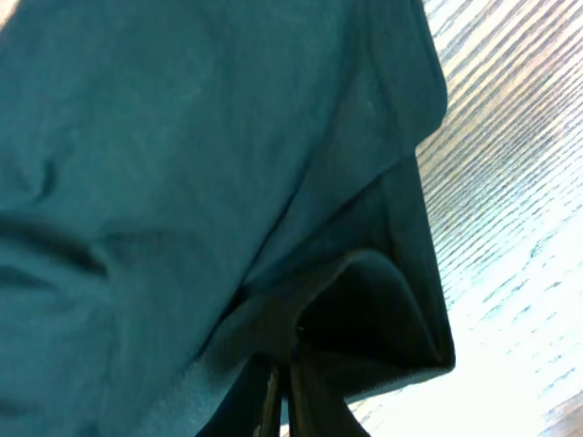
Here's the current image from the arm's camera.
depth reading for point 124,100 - 20.1 centimeters.
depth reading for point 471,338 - 20.9 centimeters.
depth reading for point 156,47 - 19.0 centimeters.
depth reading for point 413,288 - 19.8 centimeters.
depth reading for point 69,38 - 19.7 centimeters.
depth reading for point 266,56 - 18.3 centimeters.
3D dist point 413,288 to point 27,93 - 22.6 centimeters.
